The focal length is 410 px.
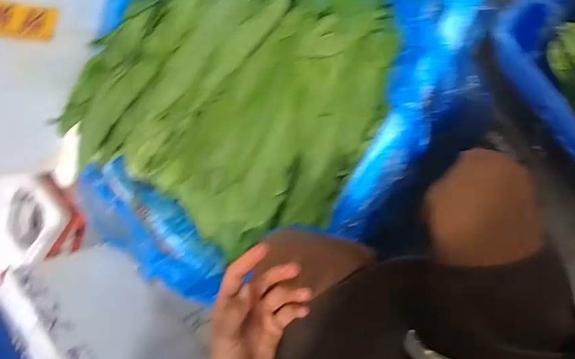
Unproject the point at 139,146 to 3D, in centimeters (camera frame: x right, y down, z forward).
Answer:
(-23.7, -5.1, 62.9)

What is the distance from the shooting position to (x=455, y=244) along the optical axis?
14.19 inches

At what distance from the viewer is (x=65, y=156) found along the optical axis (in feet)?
2.463

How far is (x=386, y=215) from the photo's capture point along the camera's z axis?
0.597m

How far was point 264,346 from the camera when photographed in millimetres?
403

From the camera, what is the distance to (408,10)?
46.8cm

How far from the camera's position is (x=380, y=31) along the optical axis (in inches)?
20.47

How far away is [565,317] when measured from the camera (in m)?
0.368

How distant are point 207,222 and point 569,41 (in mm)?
651

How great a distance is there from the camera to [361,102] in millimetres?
528

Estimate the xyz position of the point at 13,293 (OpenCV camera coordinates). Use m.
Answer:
(-0.470, 0.213, 0.582)

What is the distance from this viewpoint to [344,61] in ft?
1.706

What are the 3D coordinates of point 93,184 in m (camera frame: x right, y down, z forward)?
(-0.381, 0.016, 0.749)
